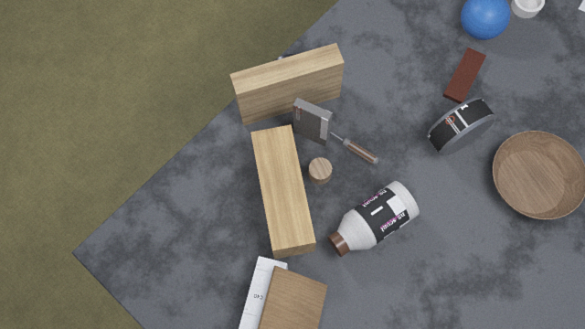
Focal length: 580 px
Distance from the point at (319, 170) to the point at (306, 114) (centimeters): 8
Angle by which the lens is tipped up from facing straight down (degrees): 20
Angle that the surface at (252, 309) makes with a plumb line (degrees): 90
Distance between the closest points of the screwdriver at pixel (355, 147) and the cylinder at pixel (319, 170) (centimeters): 3
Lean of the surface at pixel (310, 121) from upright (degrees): 0
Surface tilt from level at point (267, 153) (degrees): 0
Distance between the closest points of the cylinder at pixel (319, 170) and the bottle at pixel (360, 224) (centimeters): 5
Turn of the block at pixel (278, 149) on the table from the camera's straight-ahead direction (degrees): 9
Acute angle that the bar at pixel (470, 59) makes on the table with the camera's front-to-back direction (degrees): 32
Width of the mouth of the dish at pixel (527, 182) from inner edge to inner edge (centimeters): 12
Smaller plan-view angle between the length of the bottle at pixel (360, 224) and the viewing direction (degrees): 58
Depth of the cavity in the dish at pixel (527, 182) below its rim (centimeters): 3
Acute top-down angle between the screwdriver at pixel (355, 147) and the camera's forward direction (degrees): 52
